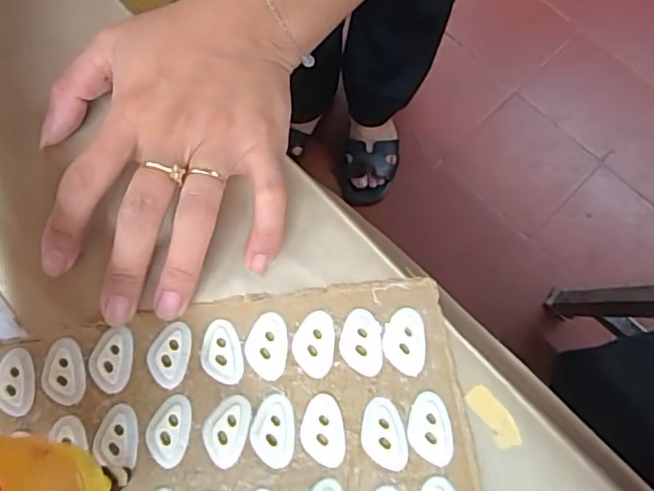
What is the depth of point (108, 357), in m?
0.24
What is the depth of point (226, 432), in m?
0.23
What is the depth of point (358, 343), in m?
0.24
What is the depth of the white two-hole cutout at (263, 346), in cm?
24.4
